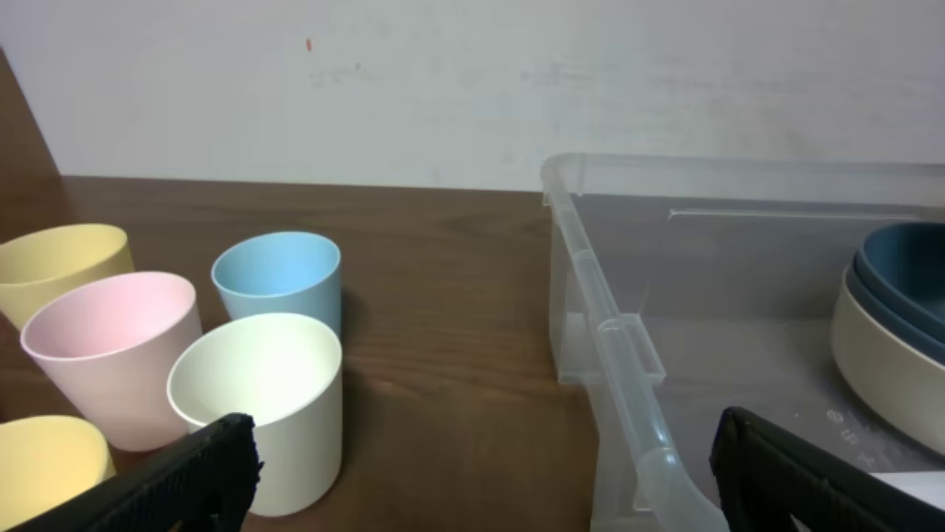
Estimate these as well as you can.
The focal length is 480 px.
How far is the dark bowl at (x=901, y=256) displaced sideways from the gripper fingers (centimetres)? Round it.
28 centimetres right
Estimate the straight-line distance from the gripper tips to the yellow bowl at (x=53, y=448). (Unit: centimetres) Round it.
21 centimetres
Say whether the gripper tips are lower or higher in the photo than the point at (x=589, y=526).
higher
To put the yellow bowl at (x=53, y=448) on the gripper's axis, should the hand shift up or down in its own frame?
down
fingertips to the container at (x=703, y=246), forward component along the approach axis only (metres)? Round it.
0.25 metres
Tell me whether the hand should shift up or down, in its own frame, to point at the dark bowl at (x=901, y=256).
down
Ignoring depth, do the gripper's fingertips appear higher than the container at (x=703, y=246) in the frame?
no
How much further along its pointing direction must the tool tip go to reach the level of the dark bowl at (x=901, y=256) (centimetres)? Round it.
22 centimetres
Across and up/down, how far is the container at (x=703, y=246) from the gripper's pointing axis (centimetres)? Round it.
17 centimetres right; 7 centimetres down
